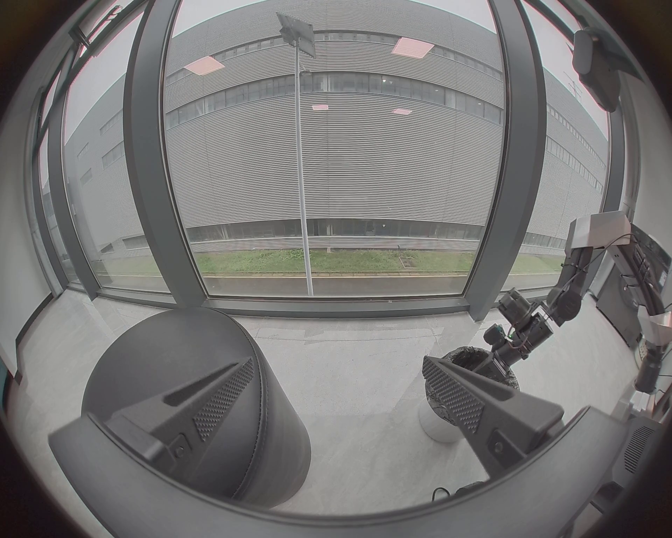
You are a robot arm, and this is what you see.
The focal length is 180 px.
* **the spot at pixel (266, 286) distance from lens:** 0.832 m.
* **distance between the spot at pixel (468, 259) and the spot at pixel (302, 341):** 0.858 m.
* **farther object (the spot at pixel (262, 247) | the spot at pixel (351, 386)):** The spot at pixel (262, 247).
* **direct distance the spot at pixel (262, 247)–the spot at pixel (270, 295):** 0.259 m.
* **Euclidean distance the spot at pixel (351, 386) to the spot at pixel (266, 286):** 0.572 m.
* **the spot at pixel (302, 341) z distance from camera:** 0.709 m.
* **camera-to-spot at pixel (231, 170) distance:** 0.557 m.
